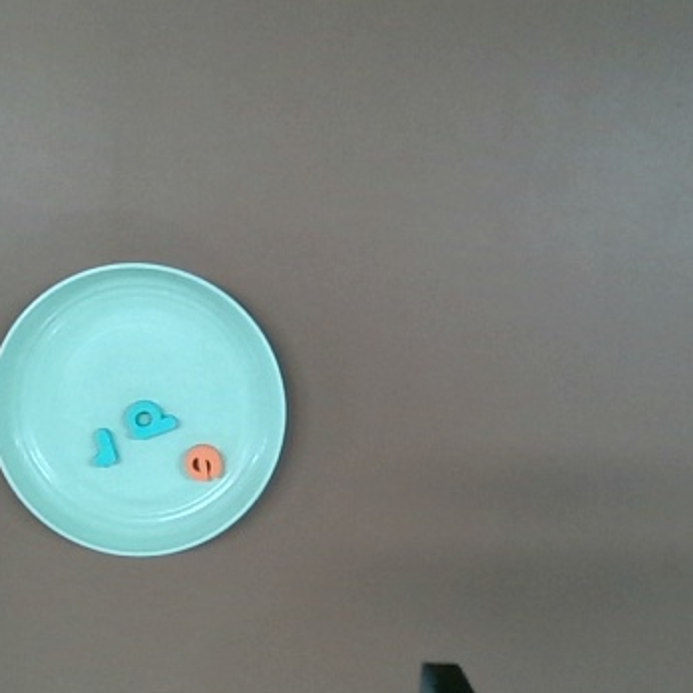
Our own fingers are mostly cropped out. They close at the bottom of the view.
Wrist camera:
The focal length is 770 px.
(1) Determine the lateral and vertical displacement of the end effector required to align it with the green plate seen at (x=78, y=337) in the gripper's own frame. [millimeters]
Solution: 103 mm left, 60 mm up.
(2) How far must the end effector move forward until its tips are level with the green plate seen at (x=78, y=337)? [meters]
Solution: 0.369 m.
